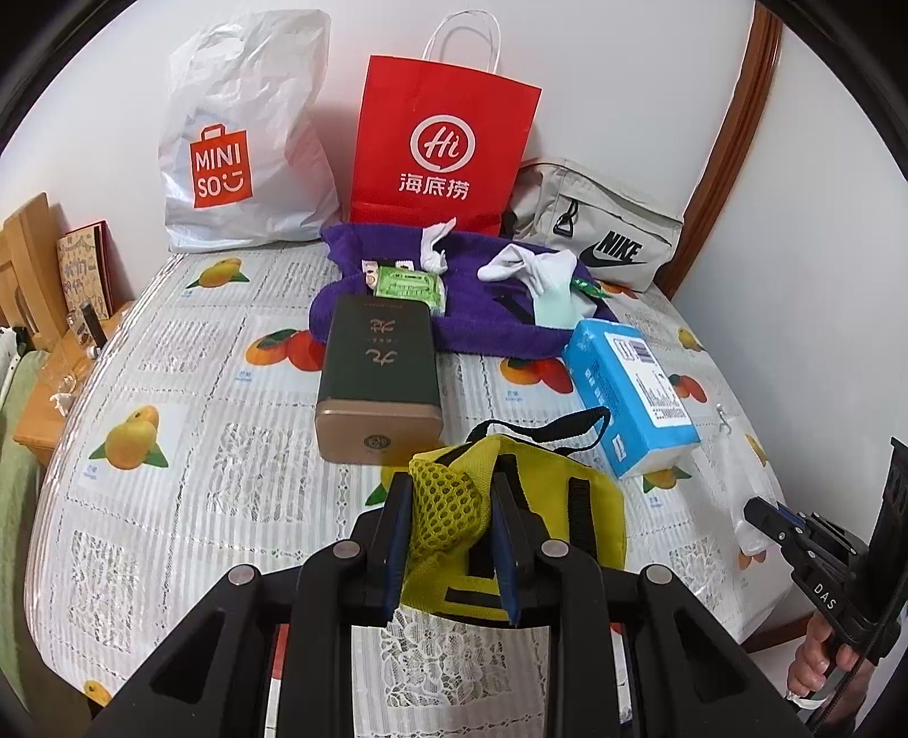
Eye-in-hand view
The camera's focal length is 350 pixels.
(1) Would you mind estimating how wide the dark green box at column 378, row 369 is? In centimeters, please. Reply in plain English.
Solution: The width across the dark green box at column 378, row 369 works out to 7.6 centimeters.
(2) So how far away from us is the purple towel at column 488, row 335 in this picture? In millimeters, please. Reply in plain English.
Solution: From the lens, the purple towel at column 488, row 335 is about 325 millimeters away.
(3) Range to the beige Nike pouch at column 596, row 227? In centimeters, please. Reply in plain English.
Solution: The beige Nike pouch at column 596, row 227 appears at a camera distance of 47.3 centimeters.
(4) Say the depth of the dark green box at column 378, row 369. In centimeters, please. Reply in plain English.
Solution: Relative to the camera, the dark green box at column 378, row 369 sits at a depth of 22.3 centimeters.
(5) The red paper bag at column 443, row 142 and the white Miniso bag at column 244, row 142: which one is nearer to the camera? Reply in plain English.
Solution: Measured from the camera, the closer of the red paper bag at column 443, row 142 and the white Miniso bag at column 244, row 142 is the white Miniso bag.
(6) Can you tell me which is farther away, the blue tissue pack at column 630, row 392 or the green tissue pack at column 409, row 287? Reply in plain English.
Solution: Of the blue tissue pack at column 630, row 392 and the green tissue pack at column 409, row 287, the more remote from the camera is the green tissue pack.
